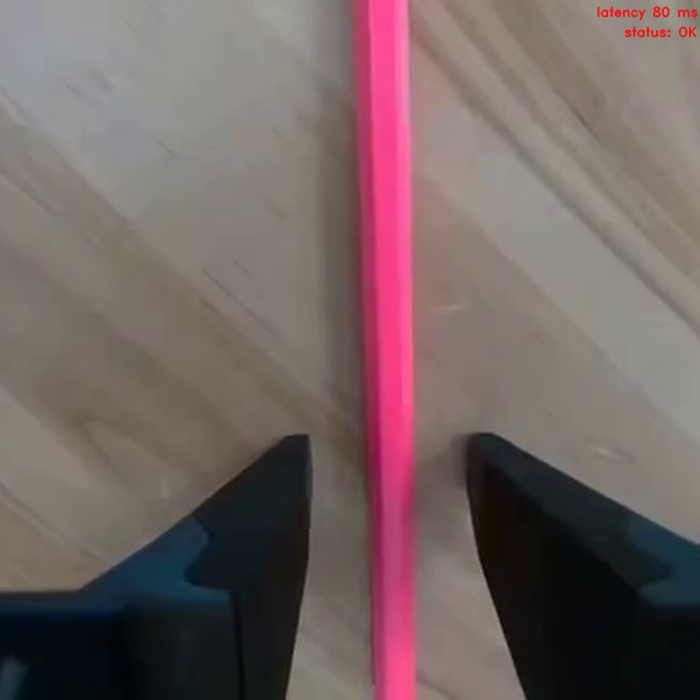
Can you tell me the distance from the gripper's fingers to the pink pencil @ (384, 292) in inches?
roughly 1.3 inches
